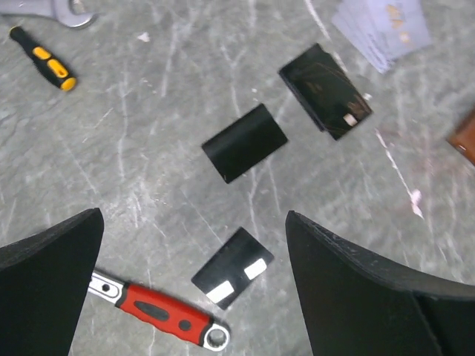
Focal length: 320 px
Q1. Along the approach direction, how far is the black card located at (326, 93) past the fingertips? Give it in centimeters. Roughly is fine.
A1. 22 cm.

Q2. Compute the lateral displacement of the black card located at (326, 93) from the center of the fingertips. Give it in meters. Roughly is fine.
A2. 0.14 m to the right.

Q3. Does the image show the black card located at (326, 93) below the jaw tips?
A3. No.

